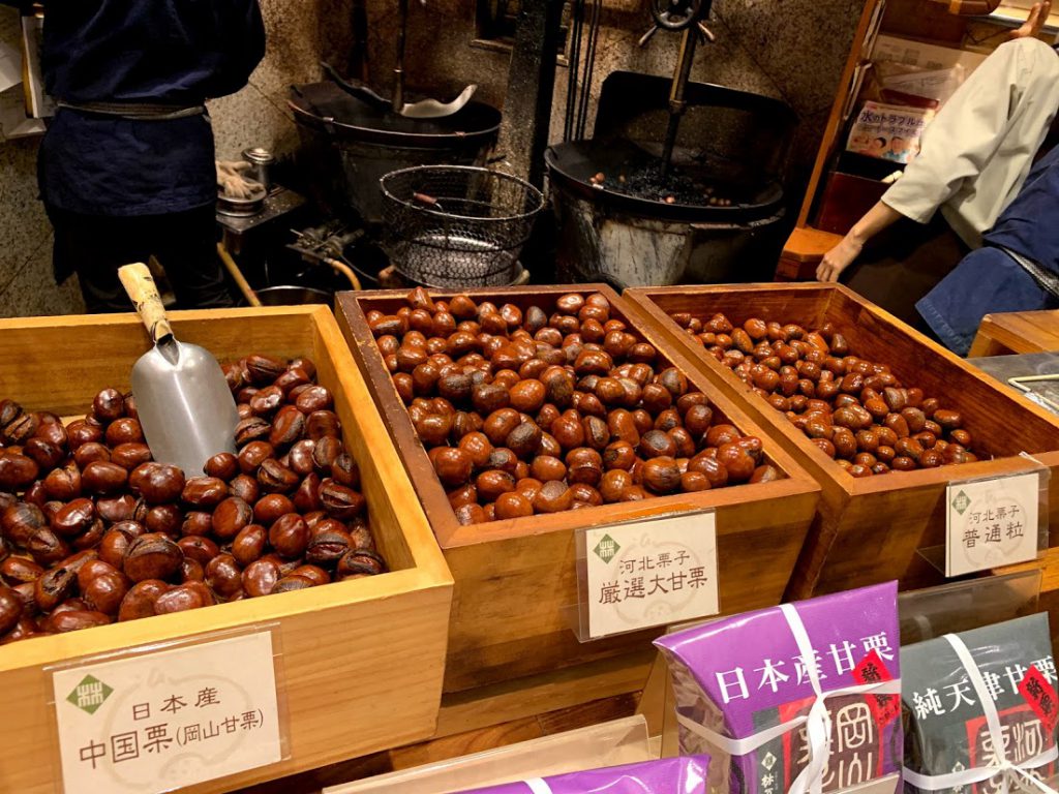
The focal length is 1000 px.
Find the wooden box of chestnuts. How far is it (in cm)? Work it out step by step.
Location: (562, 458)
Edge pixels: (341, 323), (782, 589)
Size in pixels = √((782 - 341)² + (589 - 323)²) = 515 px
Real size ≈ 48.0 cm
Depth = focal length × real size / size in pixels = 1000 × 48.0 / 515 = 93.2 cm
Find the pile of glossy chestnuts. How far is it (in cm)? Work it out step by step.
Location: (554, 408)
Edge pixels: (383, 355), (780, 476)
Size in pixels = √((780 - 383)² + (476 - 355)²) = 415 px
Real size ≈ 41.0 cm
Depth = focal length × real size / size in pixels = 1000 × 41.0 / 415 = 98.8 cm
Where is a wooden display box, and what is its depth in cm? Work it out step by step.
Location: (544, 547)
Edge pixels: (413, 480), (786, 581)
Size in pixels = √((786 - 413)² + (581 - 480)²) = 386 px
Real size ≈ 33.3 cm
Depth = focal length × real size / size in pixels = 1000 × 33.3 / 386 = 86.3 cm
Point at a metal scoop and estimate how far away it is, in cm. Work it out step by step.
Location: (177, 388)
Edge pixels: (132, 265), (201, 472)
Size in pixels = √((201 - 132)² + (472 - 265)²) = 218 px
Real size ≈ 20.7 cm
Depth = focal length × real size / size in pixels = 1000 × 20.7 / 218 = 95.0 cm
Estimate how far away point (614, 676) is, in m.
0.932
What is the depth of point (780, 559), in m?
0.923
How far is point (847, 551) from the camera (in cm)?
94.1
